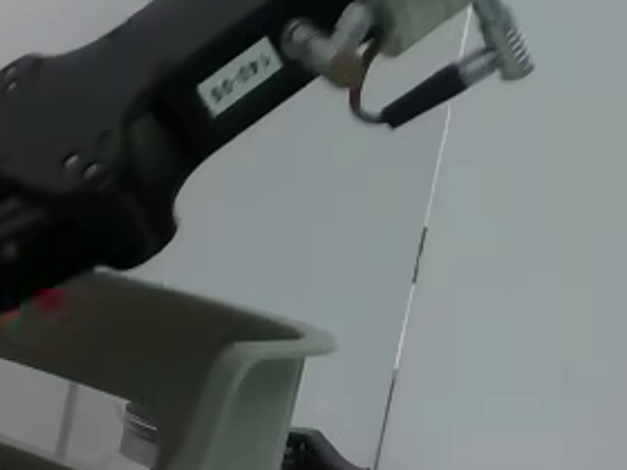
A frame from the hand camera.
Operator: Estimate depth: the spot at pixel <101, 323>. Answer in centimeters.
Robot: It's roughly 43.7 cm from the lens.
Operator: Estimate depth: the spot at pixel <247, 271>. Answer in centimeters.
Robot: It's roughly 80.2 cm from the lens.
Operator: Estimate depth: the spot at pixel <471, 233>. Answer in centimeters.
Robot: It's roughly 98.7 cm from the lens.
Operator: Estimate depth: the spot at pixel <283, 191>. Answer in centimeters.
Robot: It's roughly 82.0 cm from the lens.
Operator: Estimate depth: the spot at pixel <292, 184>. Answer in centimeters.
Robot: It's roughly 82.7 cm from the lens.
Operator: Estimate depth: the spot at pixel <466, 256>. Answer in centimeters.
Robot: It's roughly 98.8 cm from the lens.
